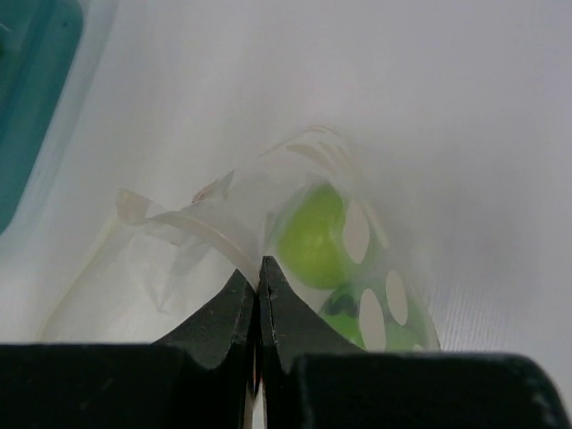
What is the distance between the camera and the lime ball at (310,236)? Roughly is fine. Reply in plain English. The camera is 36 cm from the lime ball at (310,236).
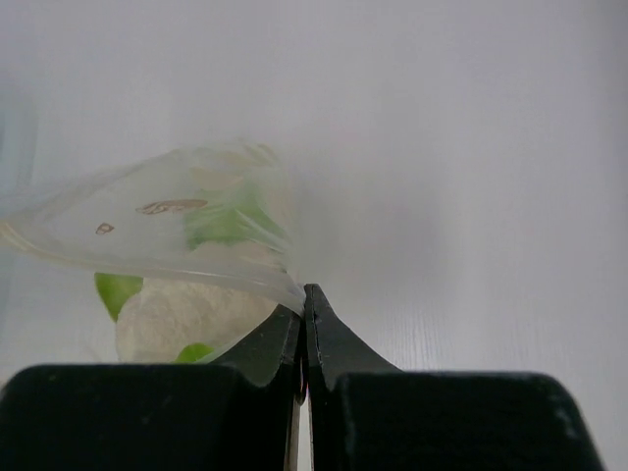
What is the distance between the camera and point (455,310)? Roughly is fine. Reply in plain English. The camera is 37 cm from point (455,310).
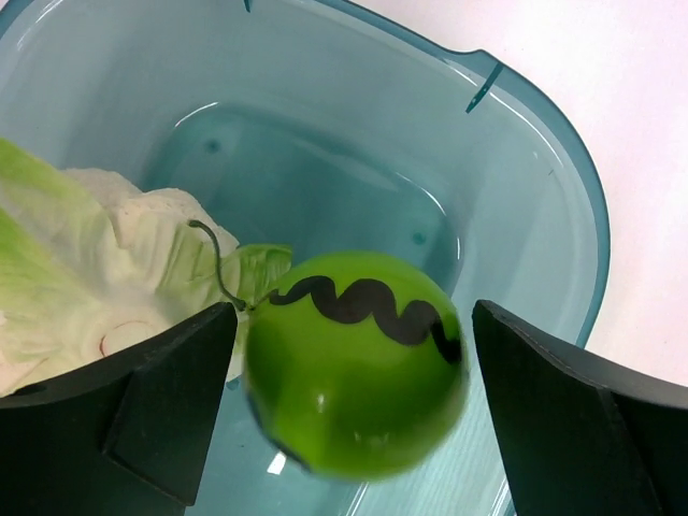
What is the distance between the camera and the dark-striped green ball at (355,366)? Roughly is fine. Reply in plain English. The camera is 12 cm from the dark-striped green ball at (355,366).
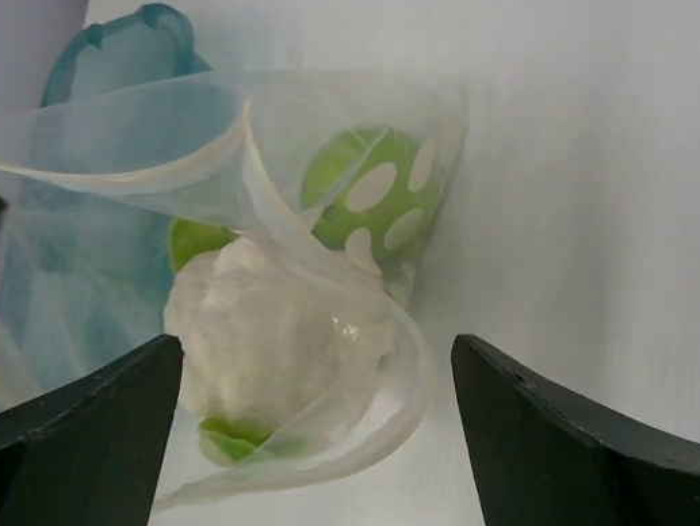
What is the distance between the camera and point (425,266)? Roughly is fine. Reply in plain English. The camera is 35 cm from point (425,266).
